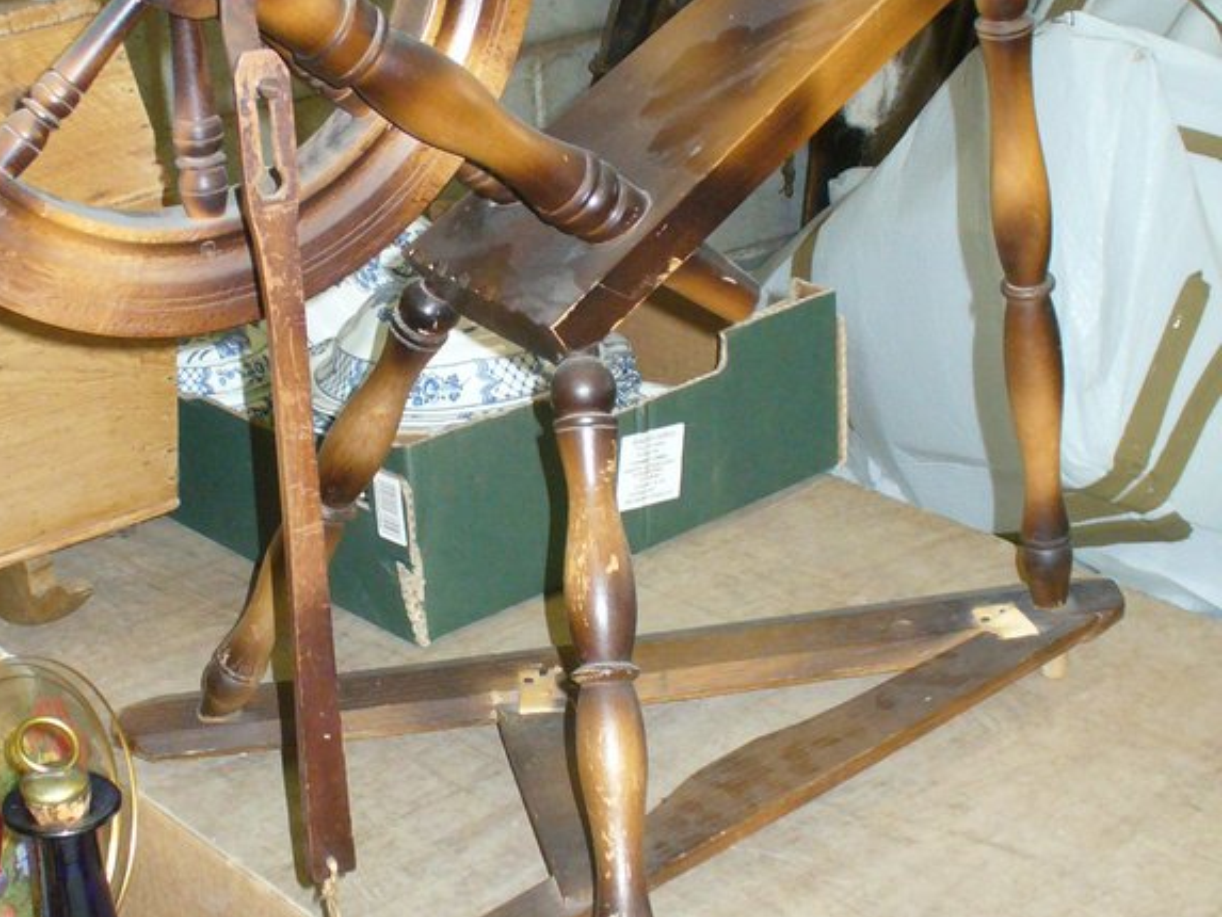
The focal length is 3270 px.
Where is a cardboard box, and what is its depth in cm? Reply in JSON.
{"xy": [510, 472], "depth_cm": 200.4}
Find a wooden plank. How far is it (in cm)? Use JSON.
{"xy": [547, 677], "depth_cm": 193.7}
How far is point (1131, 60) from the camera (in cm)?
233.2
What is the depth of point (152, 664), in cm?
204.1
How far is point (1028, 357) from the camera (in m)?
1.918
